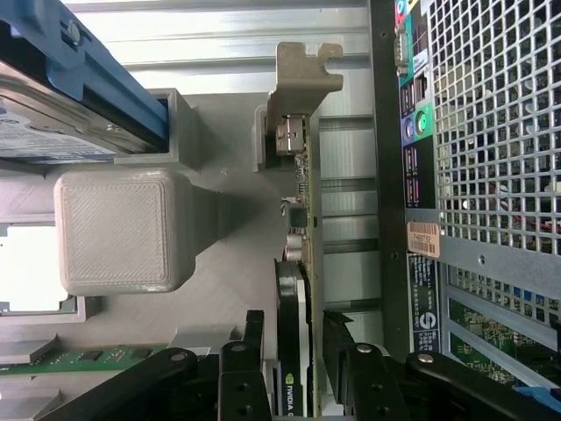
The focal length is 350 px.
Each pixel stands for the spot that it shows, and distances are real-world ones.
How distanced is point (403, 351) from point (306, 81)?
7.14 inches

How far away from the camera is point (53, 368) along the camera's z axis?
0.190 metres

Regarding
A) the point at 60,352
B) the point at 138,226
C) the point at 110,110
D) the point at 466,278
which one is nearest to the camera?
the point at 138,226

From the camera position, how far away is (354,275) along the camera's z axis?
22.6 centimetres

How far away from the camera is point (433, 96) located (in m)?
0.167

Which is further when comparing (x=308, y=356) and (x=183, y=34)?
(x=183, y=34)

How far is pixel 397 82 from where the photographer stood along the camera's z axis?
20.4 centimetres

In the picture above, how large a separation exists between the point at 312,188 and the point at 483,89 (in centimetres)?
7.4

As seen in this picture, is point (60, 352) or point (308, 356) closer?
point (308, 356)

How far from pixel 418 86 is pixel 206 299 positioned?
0.175 metres

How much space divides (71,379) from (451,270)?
242 mm

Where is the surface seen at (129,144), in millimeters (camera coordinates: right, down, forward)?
(-69, -32, 157)

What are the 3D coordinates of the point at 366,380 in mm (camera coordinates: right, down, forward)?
(22, 42, 86)

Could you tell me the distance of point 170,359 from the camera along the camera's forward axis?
9.6cm

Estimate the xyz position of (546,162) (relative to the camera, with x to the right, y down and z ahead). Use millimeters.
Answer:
(80, -16, 102)

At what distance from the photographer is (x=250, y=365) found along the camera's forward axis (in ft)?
0.306

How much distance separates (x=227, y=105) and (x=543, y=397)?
0.663 feet

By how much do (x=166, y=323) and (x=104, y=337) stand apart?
0.039 m

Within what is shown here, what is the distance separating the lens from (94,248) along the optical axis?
0.076m

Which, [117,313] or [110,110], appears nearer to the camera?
[110,110]

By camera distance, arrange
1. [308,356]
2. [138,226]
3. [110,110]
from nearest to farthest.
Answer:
[138,226] < [110,110] < [308,356]

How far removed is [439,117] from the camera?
16.4cm

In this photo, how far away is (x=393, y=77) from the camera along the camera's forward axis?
0.668 ft
